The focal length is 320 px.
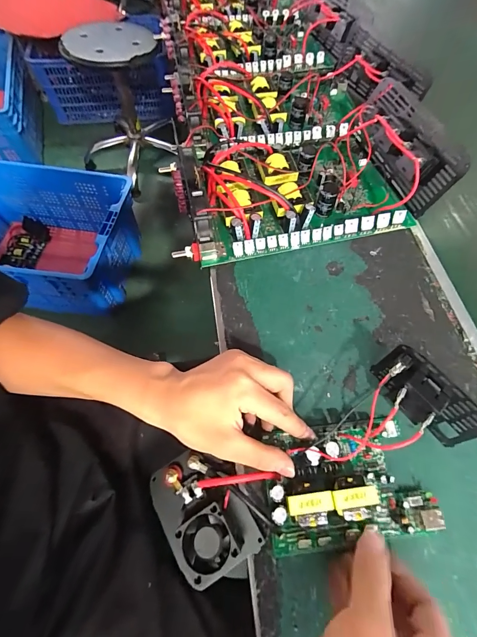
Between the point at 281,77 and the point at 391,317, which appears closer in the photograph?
the point at 391,317

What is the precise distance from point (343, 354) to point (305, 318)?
5.6 cm

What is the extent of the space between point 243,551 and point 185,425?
109 millimetres

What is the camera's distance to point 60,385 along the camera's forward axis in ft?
1.06

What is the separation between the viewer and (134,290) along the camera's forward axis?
1.22 m

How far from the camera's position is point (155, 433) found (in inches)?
19.40

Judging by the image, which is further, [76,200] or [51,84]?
[51,84]

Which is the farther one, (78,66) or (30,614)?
(78,66)

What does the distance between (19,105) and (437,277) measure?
1.58 m

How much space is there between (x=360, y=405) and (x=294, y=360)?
0.251ft

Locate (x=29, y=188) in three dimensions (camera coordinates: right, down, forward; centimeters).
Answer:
(-71.0, -45.8, 110.4)

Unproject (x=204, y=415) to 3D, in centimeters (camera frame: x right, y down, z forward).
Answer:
(-2.6, 7.5, 27.7)

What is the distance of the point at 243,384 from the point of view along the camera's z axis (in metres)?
0.27

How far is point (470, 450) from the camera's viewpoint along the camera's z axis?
30.5cm

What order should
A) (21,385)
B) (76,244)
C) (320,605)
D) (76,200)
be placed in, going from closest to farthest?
(320,605)
(21,385)
(76,200)
(76,244)

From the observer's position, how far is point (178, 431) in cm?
29.0

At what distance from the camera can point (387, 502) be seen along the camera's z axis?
0.29 meters

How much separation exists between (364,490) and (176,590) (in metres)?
0.32

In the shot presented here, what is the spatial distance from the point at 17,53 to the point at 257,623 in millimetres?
1896

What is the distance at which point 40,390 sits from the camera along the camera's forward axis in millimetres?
337

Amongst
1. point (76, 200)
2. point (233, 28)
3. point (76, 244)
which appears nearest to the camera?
point (233, 28)

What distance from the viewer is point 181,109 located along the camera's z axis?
1.522 ft

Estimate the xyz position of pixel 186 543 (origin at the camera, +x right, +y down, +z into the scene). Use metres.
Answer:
(-0.038, 0.171, 0.276)
